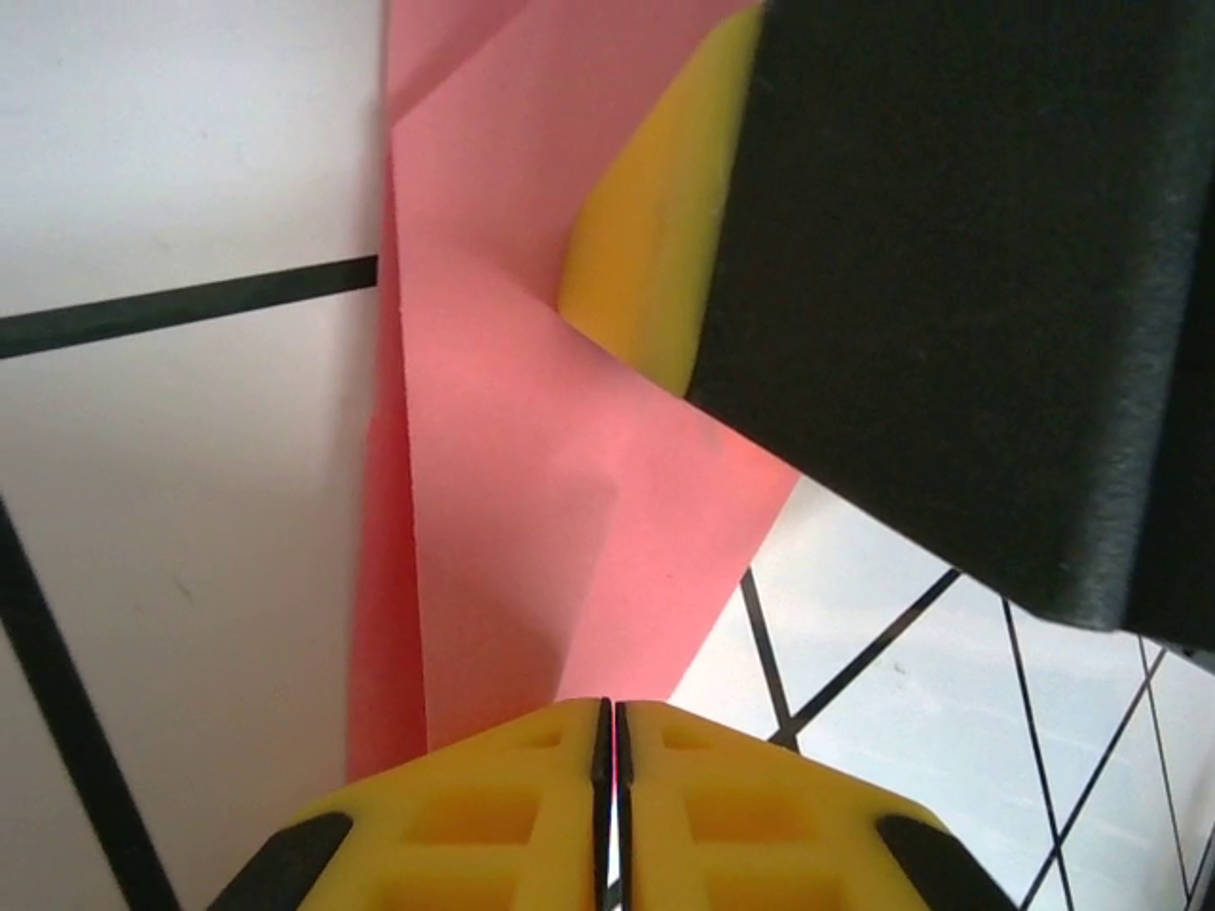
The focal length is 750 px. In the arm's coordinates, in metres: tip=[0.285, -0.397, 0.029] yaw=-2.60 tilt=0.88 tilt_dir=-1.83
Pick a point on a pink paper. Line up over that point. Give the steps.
Pink paper: at (515, 494)
Going straight down, the gripper lands at: (531, 708)
Gap right in the image ~ -0.003 m
Gap up in the image ~ 0.031 m
Image right, in the arm's axes = (cos(yaw), sin(yaw)) = (cos(-2.60), sin(-2.60)) = (-0.857, -0.516)
Image up, in the arm's axes = (-sin(yaw), cos(yaw)) = (0.516, -0.857)
Move = gap right * image right + gap up * image up = -0.003 * (-0.857, -0.516) + 0.031 * (0.516, -0.857) = (0.019, -0.025) m
Target = tip + move = (0.285, -0.397) + (0.019, -0.025) = (0.304, -0.422) m
Distance to move = sqrt(0.019**2 + (-0.025)**2) = 0.031 m
Lined up already (within 0.02 m)? 0.031 >= 0.02, so no
